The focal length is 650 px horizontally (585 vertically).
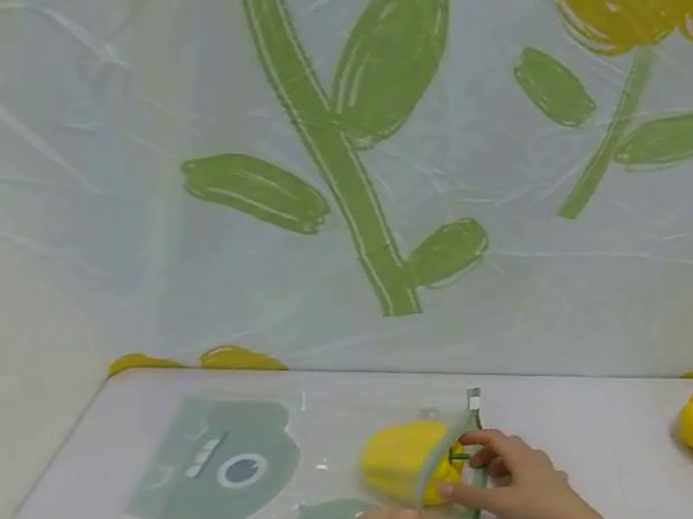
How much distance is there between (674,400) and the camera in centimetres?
62.0

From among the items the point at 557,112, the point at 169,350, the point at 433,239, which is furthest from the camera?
the point at 169,350

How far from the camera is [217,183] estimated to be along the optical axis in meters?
0.562

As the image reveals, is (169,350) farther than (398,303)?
Yes

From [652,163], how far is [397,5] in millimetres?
227

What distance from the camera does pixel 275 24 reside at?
0.482 meters

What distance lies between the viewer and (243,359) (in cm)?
74.5

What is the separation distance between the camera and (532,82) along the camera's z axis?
0.457 m

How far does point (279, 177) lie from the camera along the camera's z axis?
1.858ft

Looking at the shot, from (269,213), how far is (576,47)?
0.953 feet

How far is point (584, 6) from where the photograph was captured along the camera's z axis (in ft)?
1.362

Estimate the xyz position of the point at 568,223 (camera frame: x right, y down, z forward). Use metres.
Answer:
(0.185, -0.036, 0.531)

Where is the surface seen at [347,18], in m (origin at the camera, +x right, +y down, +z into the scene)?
(0.003, -0.181, 0.477)

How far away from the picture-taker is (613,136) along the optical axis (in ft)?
1.548

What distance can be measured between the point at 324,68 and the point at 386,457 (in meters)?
0.344

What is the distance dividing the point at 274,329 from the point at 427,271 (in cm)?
18.9

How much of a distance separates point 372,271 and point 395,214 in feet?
0.251

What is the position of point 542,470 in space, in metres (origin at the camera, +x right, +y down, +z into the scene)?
(0.160, 0.196, 0.513)

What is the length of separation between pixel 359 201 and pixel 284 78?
0.386 feet

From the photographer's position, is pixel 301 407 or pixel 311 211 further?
pixel 301 407

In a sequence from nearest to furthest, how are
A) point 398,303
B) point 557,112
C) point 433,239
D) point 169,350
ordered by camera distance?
point 557,112
point 433,239
point 398,303
point 169,350

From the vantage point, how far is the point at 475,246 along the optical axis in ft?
1.864
